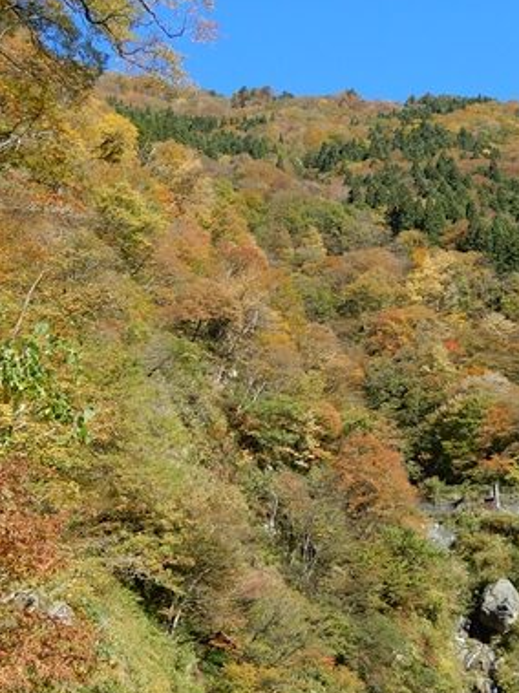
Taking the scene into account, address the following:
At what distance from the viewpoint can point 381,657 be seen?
3256 centimetres

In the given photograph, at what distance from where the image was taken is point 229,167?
81769mm

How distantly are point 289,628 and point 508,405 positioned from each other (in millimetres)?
26860

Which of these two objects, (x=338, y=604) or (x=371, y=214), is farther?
(x=371, y=214)

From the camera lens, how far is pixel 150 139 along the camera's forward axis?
66.2 metres

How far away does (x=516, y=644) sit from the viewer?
124 ft

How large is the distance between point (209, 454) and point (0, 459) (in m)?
25.4

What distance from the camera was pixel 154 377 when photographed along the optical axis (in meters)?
30.9

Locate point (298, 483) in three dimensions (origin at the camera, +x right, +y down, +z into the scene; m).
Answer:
(1.57, 5.32, 34.13)

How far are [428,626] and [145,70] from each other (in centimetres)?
2903

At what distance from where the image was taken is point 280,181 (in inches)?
3113

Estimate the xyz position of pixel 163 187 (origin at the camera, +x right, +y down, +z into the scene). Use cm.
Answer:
(-472, -804, 4644)

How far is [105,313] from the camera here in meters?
27.0

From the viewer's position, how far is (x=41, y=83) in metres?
17.2

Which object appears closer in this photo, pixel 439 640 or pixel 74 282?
pixel 74 282

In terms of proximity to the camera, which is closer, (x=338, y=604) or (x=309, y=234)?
(x=338, y=604)

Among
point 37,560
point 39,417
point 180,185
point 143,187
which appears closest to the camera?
point 37,560

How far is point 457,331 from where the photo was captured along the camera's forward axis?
5602cm

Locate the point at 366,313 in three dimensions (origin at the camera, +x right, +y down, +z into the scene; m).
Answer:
(7.17, -2.16, 58.36)

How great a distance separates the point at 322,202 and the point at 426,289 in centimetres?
1715

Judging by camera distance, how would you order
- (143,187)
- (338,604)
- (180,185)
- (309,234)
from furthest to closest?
(309,234) > (180,185) > (143,187) > (338,604)

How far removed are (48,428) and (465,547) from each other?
38178 mm

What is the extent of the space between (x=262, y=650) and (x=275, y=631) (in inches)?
30.1
